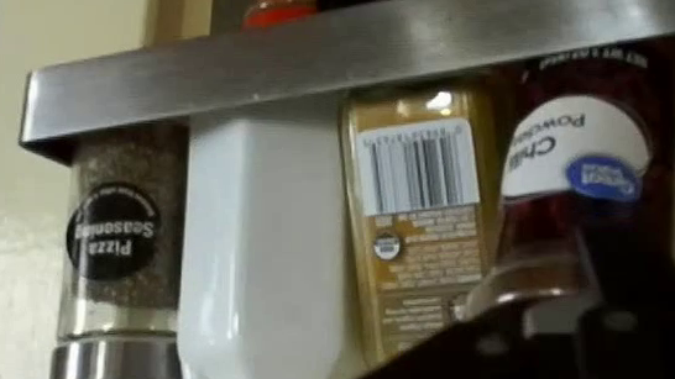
hey which is further back, the dark red chili powder jar near (569, 133) or the pizza seasoning jar near (124, 246)
Tell me briefly.

The pizza seasoning jar, by depth.

Where along the depth axis is the white bottle near (267, 231), counting from the camera (metres)? Tell me briefly.

Somewhere near 0.265 meters.

Give me the depth of the point at (547, 0). Give it in metres. Tell me briefly.

Roughly 0.228 meters.

How far is the point at (202, 327) from where the picture was taken (metres)? Tell me briefly.

Looks like 0.266 meters.

Length of the straight line joining the point at (84, 166) and the white bottle near (267, 231) (metres)? Tell me briefly.

0.072 meters

How far away from the viewer does the point at (474, 262) sit (metres)? Tell me briefly.

Close to 0.244 meters.

